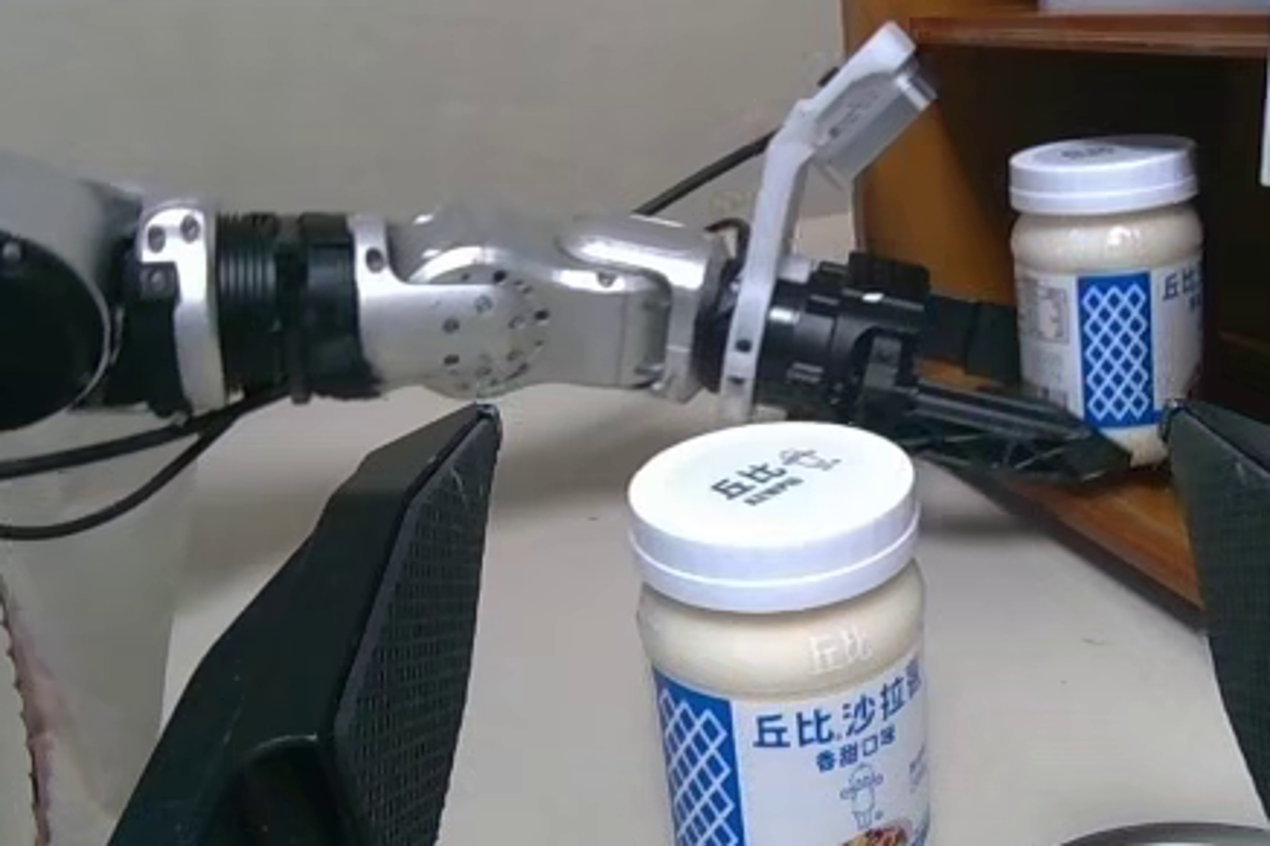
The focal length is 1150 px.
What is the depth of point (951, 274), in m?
0.452
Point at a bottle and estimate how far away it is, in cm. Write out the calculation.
Pixel: (771, 524)
Endpoints: (655, 696), (921, 672)
Span in the image = √((921 - 655)² + (696 - 672)²) = 267 px
Real span ≈ 5.3 cm
Depth = focal length · real span / span in the image = 1150 · 5.3 / 267 = 22.8 cm
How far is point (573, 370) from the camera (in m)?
0.372
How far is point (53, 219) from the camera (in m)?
0.300
